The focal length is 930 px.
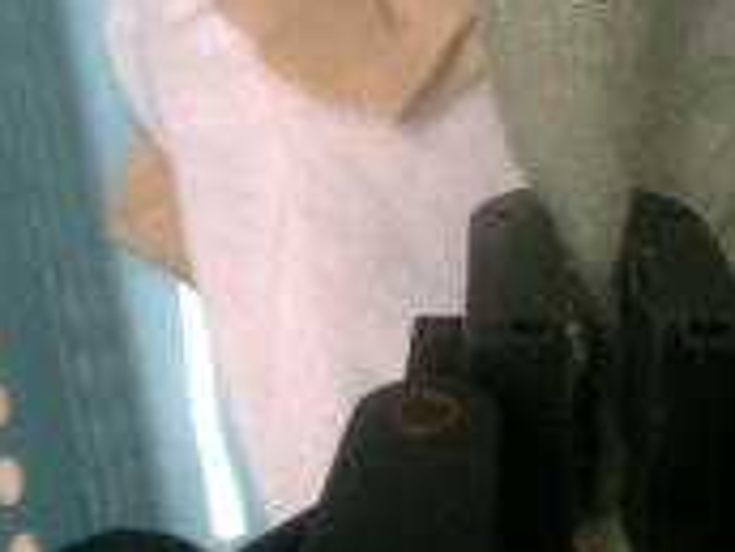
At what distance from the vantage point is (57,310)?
0.208 meters

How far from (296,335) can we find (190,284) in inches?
1.32

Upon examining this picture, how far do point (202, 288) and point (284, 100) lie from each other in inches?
1.54

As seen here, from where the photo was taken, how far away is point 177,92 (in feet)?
0.611

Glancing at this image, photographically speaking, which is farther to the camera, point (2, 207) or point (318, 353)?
point (2, 207)

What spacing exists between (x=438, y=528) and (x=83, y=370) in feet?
0.527

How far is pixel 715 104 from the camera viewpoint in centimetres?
10.3

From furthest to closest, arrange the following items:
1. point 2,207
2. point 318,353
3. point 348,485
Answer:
point 2,207 → point 318,353 → point 348,485

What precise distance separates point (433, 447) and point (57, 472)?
153mm

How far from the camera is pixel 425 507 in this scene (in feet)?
0.208

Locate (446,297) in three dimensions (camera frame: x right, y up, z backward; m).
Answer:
(0.016, -0.004, -0.177)

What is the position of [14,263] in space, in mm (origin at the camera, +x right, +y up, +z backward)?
(-72, 3, -204)

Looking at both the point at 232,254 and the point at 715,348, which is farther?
the point at 232,254

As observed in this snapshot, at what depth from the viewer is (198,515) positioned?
208 millimetres

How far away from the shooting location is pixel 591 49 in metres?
0.089

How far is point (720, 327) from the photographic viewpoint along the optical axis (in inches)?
3.01

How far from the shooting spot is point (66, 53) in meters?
0.208

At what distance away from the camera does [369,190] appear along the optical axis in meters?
0.177

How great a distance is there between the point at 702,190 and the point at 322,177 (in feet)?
0.289

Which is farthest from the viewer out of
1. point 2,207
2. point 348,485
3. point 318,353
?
point 2,207

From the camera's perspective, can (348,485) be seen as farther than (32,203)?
No

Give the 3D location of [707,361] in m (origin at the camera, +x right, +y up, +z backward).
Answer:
(0.028, -0.007, -0.073)

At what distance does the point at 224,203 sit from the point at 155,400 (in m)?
0.051
